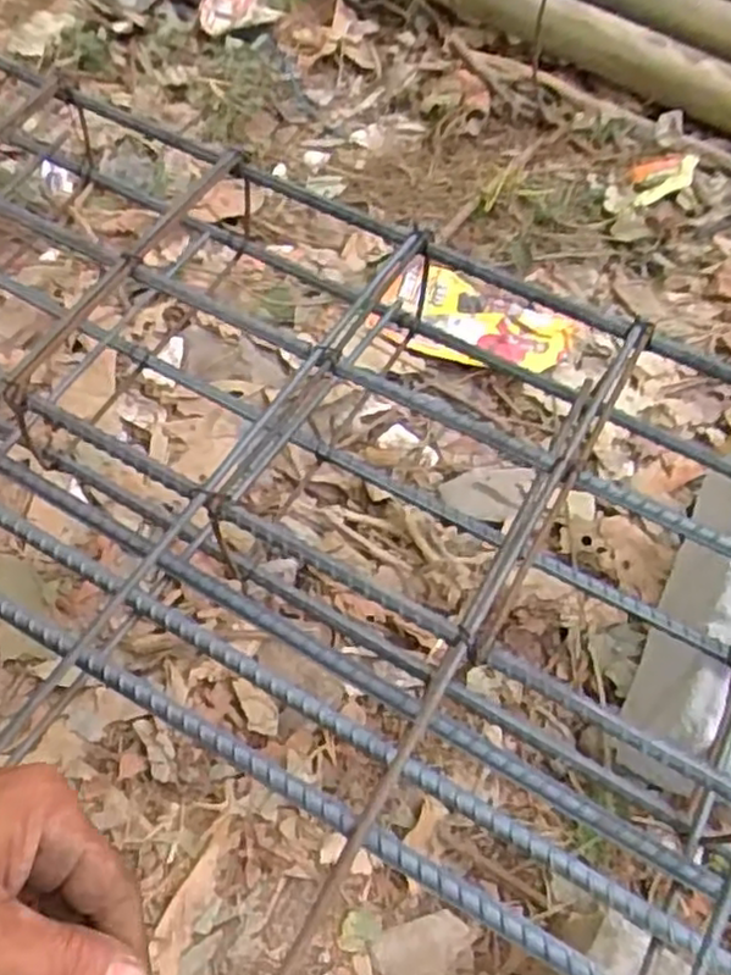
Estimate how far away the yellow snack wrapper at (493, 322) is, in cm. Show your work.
Opposite edges: (386, 291), (561, 361)
True size ≈ 17.5 cm
Size in pixels = √((561 - 386)² + (361 - 291)²) = 188 px
Focal length ≈ 830 px
Distance from the camera = focal length × true size / size in pixels = 830 × 17.5 / 188 = 77.3 cm
